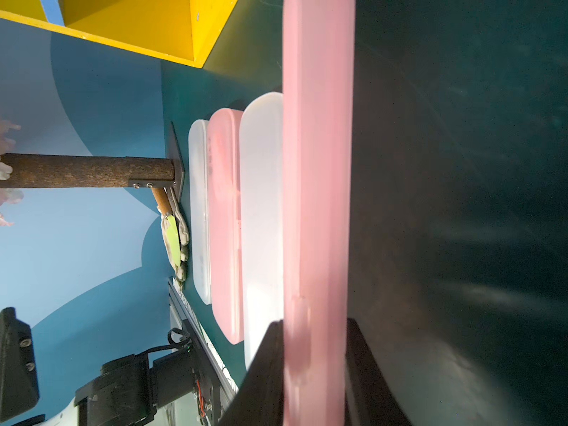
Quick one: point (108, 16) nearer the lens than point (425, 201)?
no
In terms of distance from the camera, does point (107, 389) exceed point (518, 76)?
yes
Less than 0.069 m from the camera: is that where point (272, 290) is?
no
